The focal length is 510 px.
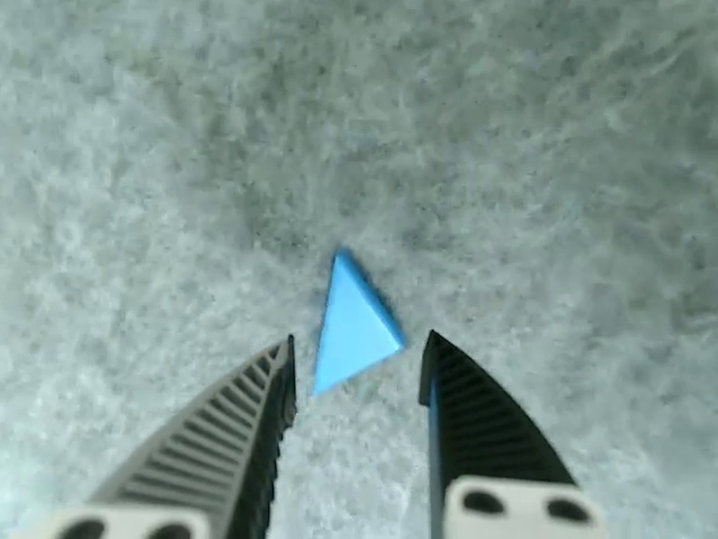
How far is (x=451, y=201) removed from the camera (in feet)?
0.448

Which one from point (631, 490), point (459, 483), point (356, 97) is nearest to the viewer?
point (459, 483)

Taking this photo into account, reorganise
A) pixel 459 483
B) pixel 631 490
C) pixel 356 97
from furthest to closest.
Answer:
pixel 631 490 > pixel 356 97 > pixel 459 483

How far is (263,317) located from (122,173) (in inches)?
2.27

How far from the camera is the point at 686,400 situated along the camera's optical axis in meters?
0.153

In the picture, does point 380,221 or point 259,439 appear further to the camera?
point 380,221

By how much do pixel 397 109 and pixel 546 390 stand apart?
94mm

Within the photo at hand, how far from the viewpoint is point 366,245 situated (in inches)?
5.59

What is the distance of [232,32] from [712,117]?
120mm

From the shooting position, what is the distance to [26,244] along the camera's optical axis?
0.153 m

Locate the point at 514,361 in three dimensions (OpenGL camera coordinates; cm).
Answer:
(4.9, -2.8, -15.1)

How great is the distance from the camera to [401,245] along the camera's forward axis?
141 mm

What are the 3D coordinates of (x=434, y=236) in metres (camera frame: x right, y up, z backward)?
(0.024, 0.008, -0.139)

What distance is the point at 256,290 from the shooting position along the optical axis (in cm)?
15.2

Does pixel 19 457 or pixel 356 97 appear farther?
pixel 19 457

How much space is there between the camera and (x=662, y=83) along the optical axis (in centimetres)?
12.2

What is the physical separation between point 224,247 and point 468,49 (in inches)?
3.30

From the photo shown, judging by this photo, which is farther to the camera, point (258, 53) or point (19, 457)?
point (19, 457)

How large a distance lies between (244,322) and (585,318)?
9.9cm

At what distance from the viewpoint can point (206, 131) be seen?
13.9 centimetres

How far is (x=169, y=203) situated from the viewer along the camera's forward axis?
147 mm

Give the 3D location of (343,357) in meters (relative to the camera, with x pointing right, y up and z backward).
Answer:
(-0.001, -0.027, -0.150)

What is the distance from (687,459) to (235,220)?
0.520ft
